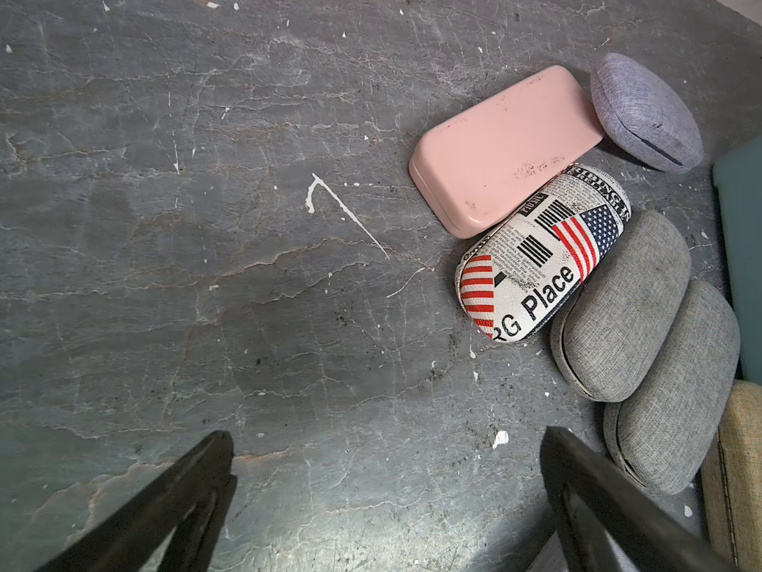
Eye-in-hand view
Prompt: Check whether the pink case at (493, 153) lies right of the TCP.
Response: Yes.

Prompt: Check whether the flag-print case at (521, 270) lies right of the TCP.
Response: Yes.

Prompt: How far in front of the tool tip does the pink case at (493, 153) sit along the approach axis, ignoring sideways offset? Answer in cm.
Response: 16.1

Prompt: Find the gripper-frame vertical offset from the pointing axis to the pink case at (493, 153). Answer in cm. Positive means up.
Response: 5.9

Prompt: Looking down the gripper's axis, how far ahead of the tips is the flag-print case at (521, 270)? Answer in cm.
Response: 11.2

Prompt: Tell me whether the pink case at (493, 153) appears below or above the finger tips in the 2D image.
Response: Above.

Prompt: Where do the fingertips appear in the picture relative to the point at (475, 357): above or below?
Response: Below.

